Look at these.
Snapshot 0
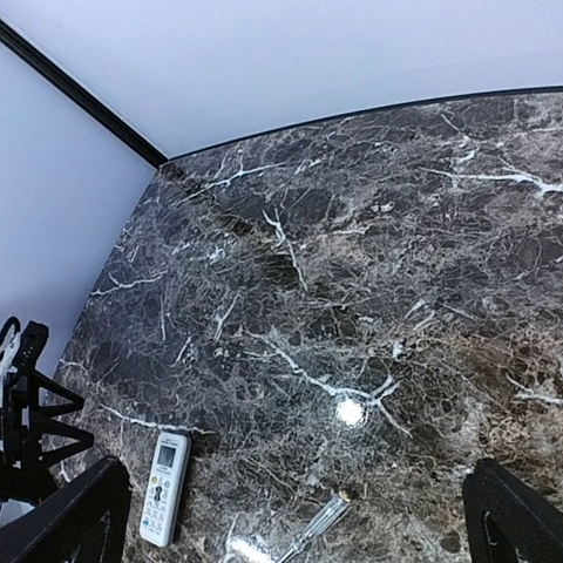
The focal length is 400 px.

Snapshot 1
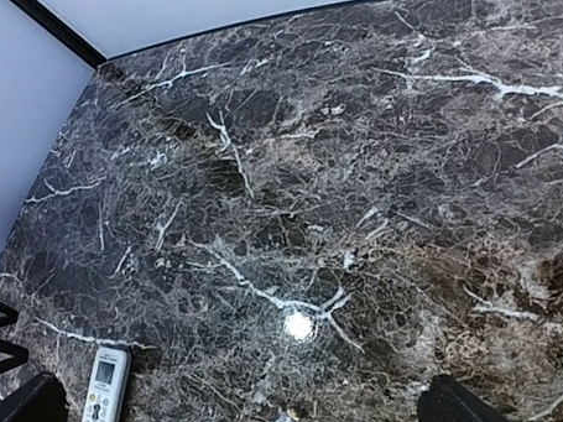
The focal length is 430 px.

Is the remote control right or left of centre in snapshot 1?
left
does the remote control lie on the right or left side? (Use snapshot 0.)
left
